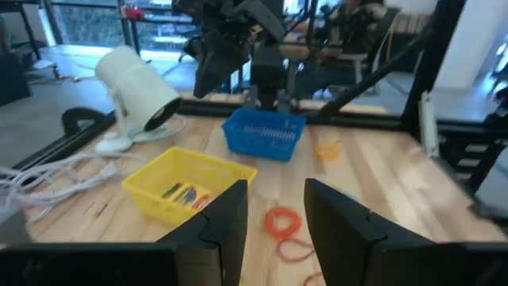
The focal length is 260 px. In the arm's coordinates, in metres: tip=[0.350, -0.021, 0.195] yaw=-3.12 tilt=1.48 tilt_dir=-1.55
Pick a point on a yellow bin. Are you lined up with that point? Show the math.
Yellow bin: pixel (186, 167)
Spot straight below the gripper: below the image
Error right in the image: about -0.117 m
Error up in the image: about 0.273 m
Image right, in the arm's axes = (cos(yaw), sin(yaw)) = (cos(-3.12), sin(-3.12)) = (-1.000, -0.022)
Image up, in the arm's axes = (-sin(yaw), cos(yaw)) = (0.022, -1.000)
Move = error right * image right + error up * image up = -0.117 * (-1.000, -0.022) + 0.273 * (0.022, -1.000) = (0.123, -0.270) m
New position = tip + move = (0.350, -0.021) + (0.123, -0.270) = (0.473, -0.291) m
Distance to move = sqrt(0.123^2 + (-0.270)^2) = 0.297 m
Lined up (within 0.02 m)? 0.297 >= 0.02, so no
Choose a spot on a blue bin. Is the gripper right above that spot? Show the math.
Blue bin: pixel (251, 134)
Spot straight below the gripper: below the image
Error right in the image: about -0.013 m
Error up in the image: about 0.357 m
Image right, in the arm's axes = (cos(yaw), sin(yaw)) = (cos(-3.12), sin(-3.12)) = (-1.000, -0.022)
Image up, in the arm's axes = (-sin(yaw), cos(yaw)) = (0.022, -1.000)
Move = error right * image right + error up * image up = -0.013 * (-1.000, -0.022) + 0.357 * (0.022, -1.000) = (0.021, -0.357) m
New position = tip + move = (0.350, -0.021) + (0.021, -0.357) = (0.371, -0.378) m
Distance to move = sqrt(0.021^2 + (-0.357)^2) = 0.358 m
Lined up (within 0.02 m)? 0.358 >= 0.02, so no
